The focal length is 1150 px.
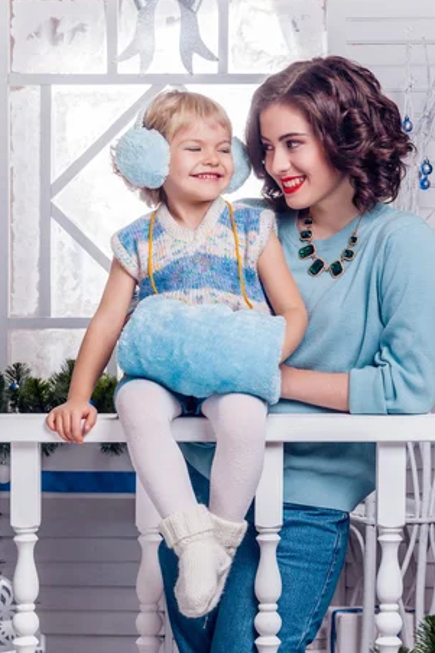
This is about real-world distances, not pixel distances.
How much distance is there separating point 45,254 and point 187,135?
2.03 m

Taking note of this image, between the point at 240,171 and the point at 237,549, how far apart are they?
2.02 feet

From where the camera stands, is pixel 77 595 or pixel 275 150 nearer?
pixel 275 150

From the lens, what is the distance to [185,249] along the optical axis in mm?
1782

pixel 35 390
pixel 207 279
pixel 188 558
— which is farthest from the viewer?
pixel 35 390

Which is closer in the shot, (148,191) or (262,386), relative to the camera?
(262,386)

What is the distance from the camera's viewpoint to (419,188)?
11.8ft

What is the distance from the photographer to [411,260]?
1.68 m

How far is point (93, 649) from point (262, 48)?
204 cm

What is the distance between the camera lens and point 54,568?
373 cm

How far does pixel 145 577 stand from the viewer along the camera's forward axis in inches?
67.4

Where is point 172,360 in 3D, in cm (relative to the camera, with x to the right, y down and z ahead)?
(-6, 5, 159)

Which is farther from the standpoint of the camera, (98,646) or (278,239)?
(98,646)

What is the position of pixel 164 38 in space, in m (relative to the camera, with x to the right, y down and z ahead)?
(-0.17, -0.94, 3.77)

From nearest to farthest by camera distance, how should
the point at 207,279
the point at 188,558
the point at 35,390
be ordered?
the point at 188,558 → the point at 207,279 → the point at 35,390

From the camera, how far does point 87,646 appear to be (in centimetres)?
374

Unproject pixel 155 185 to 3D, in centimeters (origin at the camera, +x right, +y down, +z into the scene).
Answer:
(-10, -22, 182)

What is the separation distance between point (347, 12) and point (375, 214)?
6.65 ft

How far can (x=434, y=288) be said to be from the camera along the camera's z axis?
65.8 inches

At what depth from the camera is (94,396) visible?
3.32m

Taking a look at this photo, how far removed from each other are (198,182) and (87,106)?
2.10 metres

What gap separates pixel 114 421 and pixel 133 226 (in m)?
0.34

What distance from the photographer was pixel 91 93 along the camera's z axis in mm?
3803
